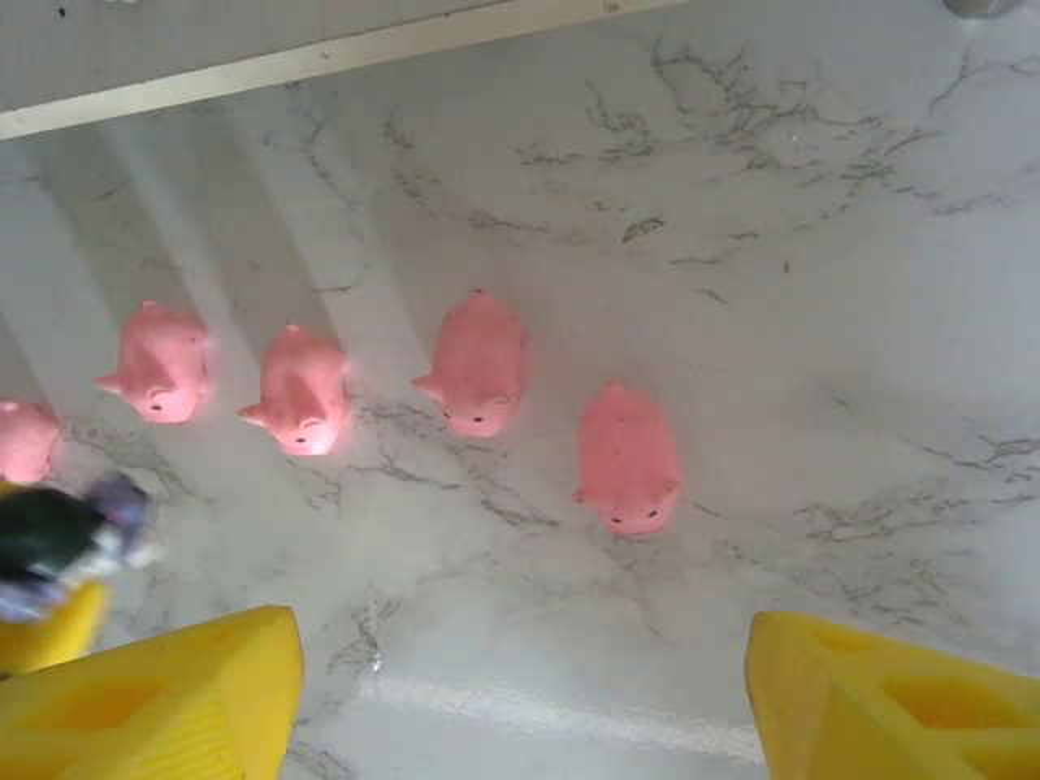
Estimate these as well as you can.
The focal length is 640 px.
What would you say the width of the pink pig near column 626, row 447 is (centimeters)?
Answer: Approx. 2.9 centimeters
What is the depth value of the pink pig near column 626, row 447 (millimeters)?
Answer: Approx. 195 millimeters
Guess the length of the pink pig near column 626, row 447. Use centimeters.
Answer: Approx. 4.4 centimeters
